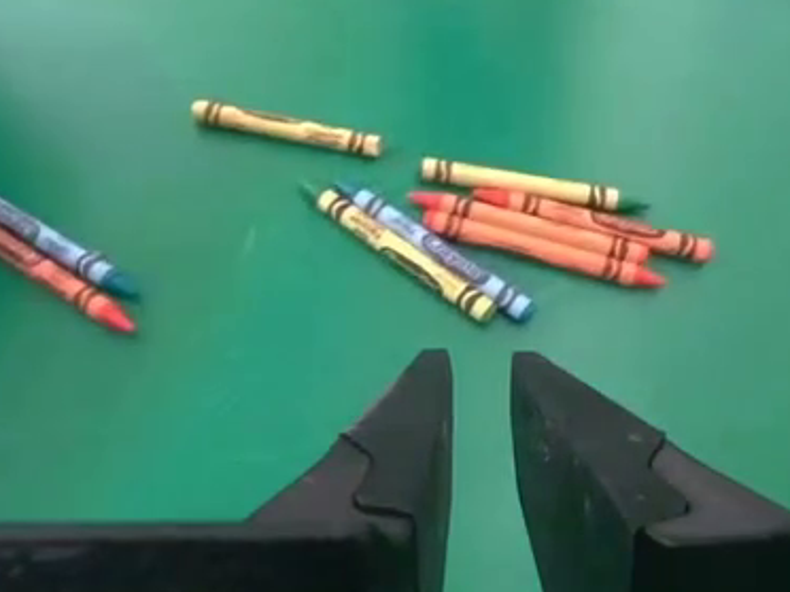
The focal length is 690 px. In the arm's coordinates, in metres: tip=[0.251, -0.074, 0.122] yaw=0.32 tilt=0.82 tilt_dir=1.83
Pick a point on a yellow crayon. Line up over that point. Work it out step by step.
Yellow crayon: at (217, 115)
Where the gripper would land: (428, 495)
Offset right in the picture ≈ -0.085 m
Offset up in the picture ≈ 0.146 m
Picture right, in the arm's axes = (cos(yaw), sin(yaw)) = (cos(0.32), sin(0.32)) = (0.949, 0.315)
Picture up, in the arm's axes = (-sin(yaw), cos(yaw)) = (-0.315, 0.949)
Move = offset right * picture right + offset up * picture up = -0.085 * (0.949, 0.315) + 0.146 * (-0.315, 0.949) = (-0.127, 0.112) m
New position = tip + move = (0.251, -0.074) + (-0.127, 0.112) = (0.124, 0.038) m
Distance to move = sqrt((-0.127)^2 + 0.112^2) = 0.169 m
Lined up before the move (within 0.02 m)? 0.169 >= 0.02, so no
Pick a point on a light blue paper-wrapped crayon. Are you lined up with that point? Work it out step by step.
Light blue paper-wrapped crayon: at (35, 232)
Where the gripper would land: (428, 495)
Offset right in the picture ≈ -0.147 m
Offset up in the picture ≈ 0.092 m
Picture right, in the arm's axes = (cos(yaw), sin(yaw)) = (cos(0.32), sin(0.32)) = (0.949, 0.315)
Picture up, in the arm's axes = (-sin(yaw), cos(yaw)) = (-0.315, 0.949)
Move = offset right * picture right + offset up * picture up = -0.147 * (0.949, 0.315) + 0.092 * (-0.315, 0.949) = (-0.168, 0.041) m
New position = tip + move = (0.251, -0.074) + (-0.168, 0.041) = (0.083, -0.033) m
Distance to move = sqrt((-0.168)^2 + 0.041^2) = 0.173 m
Lined up (within 0.02 m)? 0.173 >= 0.02, so no
